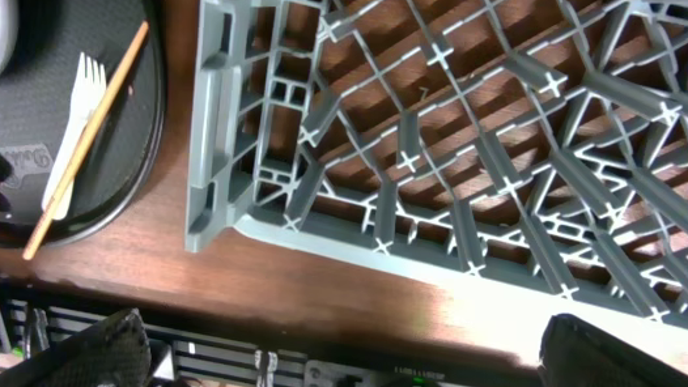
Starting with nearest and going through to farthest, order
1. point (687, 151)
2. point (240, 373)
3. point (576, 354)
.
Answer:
point (576, 354) < point (687, 151) < point (240, 373)

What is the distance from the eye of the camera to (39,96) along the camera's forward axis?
331mm

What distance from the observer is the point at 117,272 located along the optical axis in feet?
1.327

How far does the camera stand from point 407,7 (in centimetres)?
26.8

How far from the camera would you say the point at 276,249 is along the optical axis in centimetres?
36.6

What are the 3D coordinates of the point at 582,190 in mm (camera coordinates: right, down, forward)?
(138, -2, 244)

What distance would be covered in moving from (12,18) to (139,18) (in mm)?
98

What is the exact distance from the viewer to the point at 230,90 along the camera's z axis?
241mm

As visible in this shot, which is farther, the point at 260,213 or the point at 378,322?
the point at 378,322

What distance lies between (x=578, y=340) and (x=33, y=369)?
0.095m

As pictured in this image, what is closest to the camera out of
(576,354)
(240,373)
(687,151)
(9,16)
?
(576,354)

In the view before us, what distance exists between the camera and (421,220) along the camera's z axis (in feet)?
1.031

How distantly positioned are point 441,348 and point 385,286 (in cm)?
8.3

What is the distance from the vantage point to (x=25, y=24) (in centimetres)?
30.7

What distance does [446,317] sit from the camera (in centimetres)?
37.3

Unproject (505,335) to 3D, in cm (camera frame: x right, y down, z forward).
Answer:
(14.1, 12.4, 37.3)

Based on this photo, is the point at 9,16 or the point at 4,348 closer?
the point at 9,16

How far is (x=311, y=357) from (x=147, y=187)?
8.21 inches

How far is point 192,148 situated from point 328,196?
131 millimetres

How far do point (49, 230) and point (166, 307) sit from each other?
0.125 metres

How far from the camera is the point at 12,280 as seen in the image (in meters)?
0.429

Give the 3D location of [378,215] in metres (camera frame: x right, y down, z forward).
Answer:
(0.022, 0.013, 0.265)
